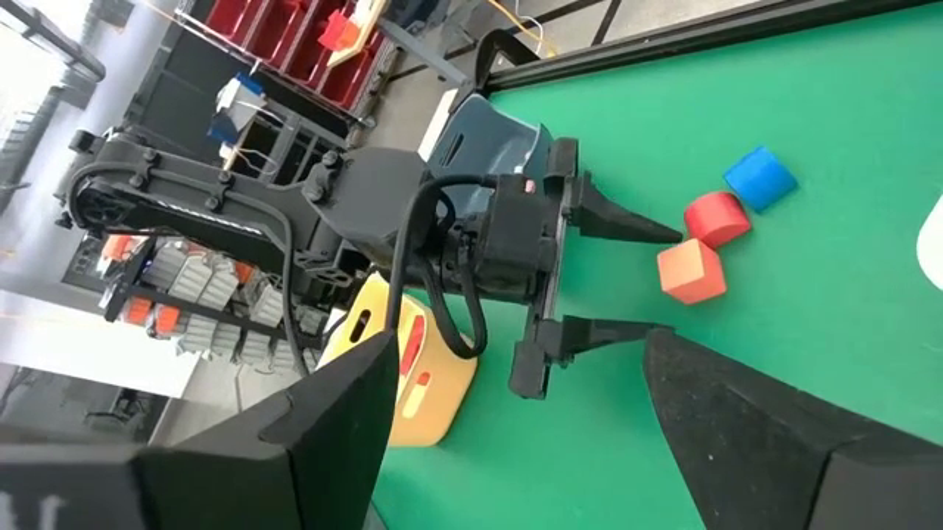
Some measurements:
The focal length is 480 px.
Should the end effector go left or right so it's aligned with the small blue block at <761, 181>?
Right.
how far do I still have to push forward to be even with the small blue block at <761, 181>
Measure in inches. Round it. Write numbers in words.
Eight inches.
